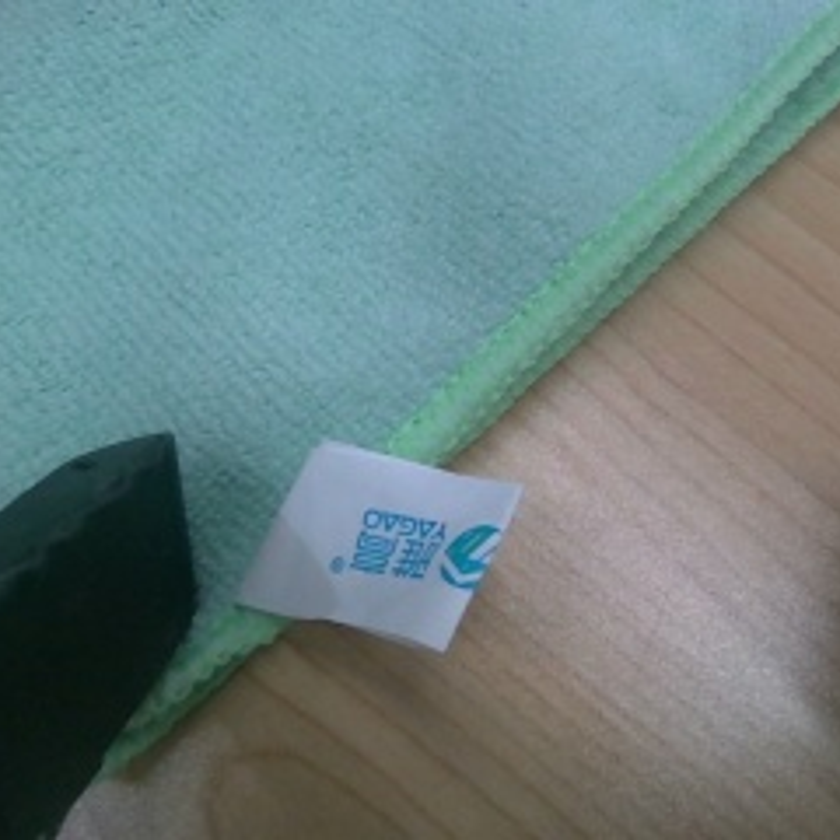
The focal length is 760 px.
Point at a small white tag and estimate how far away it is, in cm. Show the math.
Pixel: (386, 530)
Edge pixels: (278, 522), (483, 569)
Size in pixels = sqrt((483 - 278)**2 + (569 - 522)**2) = 210 px
Real size ~ 2.7 cm
Depth = focal length * real size / size in pixels = 760 * 2.7 / 210 = 9.8 cm
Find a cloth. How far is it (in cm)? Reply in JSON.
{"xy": [253, 225], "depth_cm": 11.9}
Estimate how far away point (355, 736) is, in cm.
9.2
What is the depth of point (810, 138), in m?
0.125
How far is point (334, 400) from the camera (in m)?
0.107
